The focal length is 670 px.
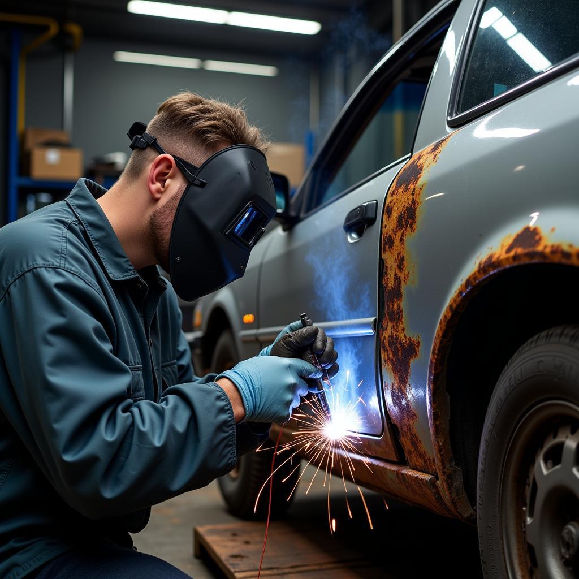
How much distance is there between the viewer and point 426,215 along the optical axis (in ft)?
5.47

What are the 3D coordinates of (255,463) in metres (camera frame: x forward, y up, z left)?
(3.20, -0.83, 0.16)

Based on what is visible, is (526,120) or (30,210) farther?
(30,210)

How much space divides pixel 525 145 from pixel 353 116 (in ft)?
4.54

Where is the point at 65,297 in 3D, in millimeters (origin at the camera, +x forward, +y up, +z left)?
(1408, -17, 473)

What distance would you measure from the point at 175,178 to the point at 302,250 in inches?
36.0

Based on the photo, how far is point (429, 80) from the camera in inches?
78.2

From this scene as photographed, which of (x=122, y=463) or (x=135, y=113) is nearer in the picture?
(x=122, y=463)

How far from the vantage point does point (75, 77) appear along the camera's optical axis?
10.1 meters

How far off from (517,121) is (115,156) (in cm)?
819

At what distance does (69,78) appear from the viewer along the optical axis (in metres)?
9.98

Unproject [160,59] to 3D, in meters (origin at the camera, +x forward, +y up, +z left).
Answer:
(10.41, 3.58, 2.01)

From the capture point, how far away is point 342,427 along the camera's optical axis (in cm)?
220

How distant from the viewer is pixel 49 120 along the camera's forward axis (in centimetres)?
992

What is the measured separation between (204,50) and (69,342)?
9988 mm

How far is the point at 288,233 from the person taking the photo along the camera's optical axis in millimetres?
2850

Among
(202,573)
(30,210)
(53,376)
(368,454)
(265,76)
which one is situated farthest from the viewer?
(265,76)

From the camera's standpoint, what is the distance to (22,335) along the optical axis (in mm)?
1385

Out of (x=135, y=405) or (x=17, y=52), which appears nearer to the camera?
(x=135, y=405)

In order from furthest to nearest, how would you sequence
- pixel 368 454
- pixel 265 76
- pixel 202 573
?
pixel 265 76 → pixel 202 573 → pixel 368 454

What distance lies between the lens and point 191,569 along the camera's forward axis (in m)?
2.94

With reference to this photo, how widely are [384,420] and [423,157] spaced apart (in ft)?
2.48

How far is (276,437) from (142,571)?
143 centimetres
